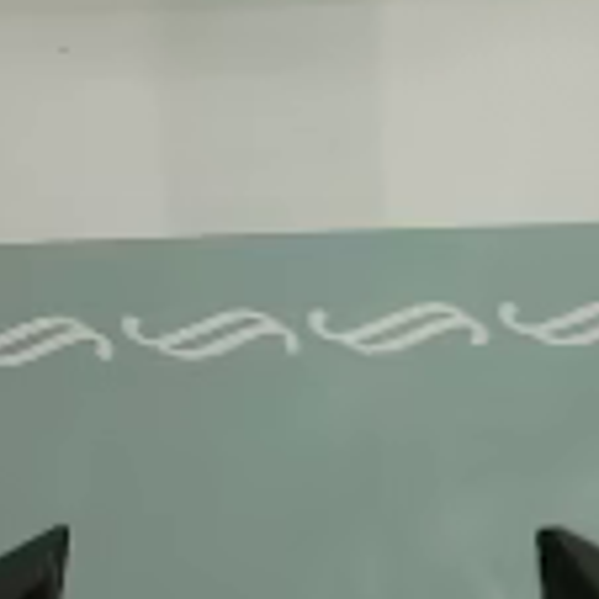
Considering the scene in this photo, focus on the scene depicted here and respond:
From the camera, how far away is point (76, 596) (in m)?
0.27

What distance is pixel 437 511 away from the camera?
0.27m

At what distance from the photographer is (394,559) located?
0.27 m

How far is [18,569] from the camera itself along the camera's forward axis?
0.17 m

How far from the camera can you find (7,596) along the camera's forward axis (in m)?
0.16

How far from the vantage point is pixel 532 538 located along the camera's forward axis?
26.8 cm
